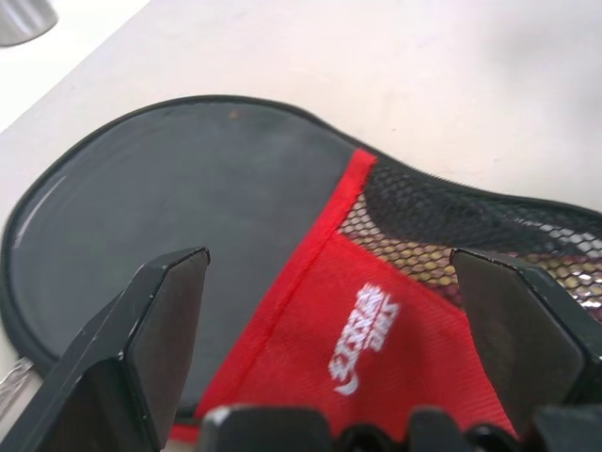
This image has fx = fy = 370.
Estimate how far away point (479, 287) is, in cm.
9.1
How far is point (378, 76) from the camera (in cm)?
23.4
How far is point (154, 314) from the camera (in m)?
0.067
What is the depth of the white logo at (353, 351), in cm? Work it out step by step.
Real size ~ 3.8 cm
Opposite edges: (335, 391), (383, 291)
Apparent size = sqrt((383 - 335)**2 + (391 - 291)**2) = 111 px
Distance from the camera = focal length * real size / apparent size = 370 * 3.8 / 111 = 12.7 cm
